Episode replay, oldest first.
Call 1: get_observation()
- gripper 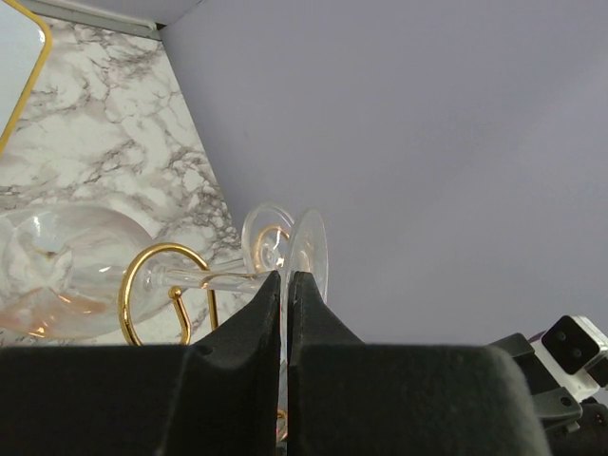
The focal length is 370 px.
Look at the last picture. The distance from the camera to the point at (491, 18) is 0.548 m.
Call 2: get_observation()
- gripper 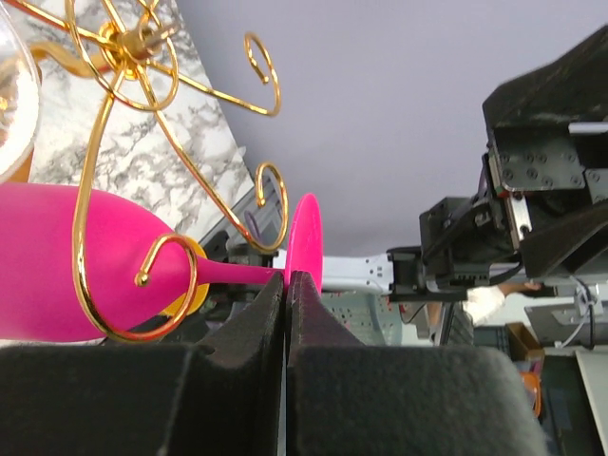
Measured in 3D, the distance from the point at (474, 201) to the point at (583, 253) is 0.110 m.
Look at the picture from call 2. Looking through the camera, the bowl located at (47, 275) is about 0.126 m away.
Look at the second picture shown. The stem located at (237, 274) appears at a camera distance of 0.157 m.
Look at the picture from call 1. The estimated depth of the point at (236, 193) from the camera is 0.816 m.
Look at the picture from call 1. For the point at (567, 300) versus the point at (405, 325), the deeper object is the point at (405, 325).
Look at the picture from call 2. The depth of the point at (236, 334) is 0.084 m.
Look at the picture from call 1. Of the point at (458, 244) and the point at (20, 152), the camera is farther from the point at (458, 244).
